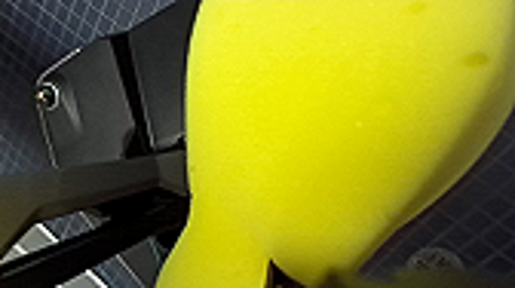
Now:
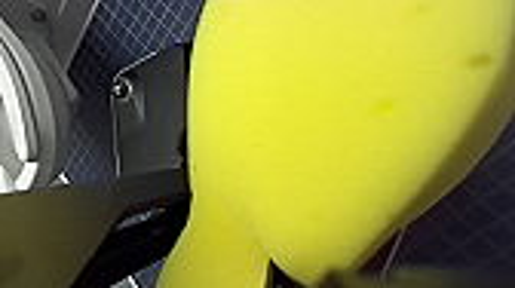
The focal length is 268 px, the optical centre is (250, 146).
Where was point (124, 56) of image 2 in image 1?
[38, 53]
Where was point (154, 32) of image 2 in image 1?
[70, 23]
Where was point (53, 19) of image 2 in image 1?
out of view
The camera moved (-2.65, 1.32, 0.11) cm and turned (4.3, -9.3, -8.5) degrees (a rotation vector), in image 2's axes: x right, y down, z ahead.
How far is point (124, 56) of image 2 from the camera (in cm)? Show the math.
Match in image 1: (38, 53)
Lens distortion: small
Corrected for the turn = (38, 53) rotated by (-4.3, 9.3, 8.5) degrees = (117, 59)
Shift in x = 117 - 124 = -7 px, too small to triangulate
Estimated depth: about 101.5 cm
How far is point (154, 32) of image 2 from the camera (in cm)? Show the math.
Match in image 1: (70, 23)
Lens distortion: small
Corrected for the turn = (70, 23) rotated by (-4.3, 9.3, 8.5) degrees = (148, 36)
Shift in x = 148 - 154 = -6 px, too small to triangulate
Estimated depth: about 94.4 cm
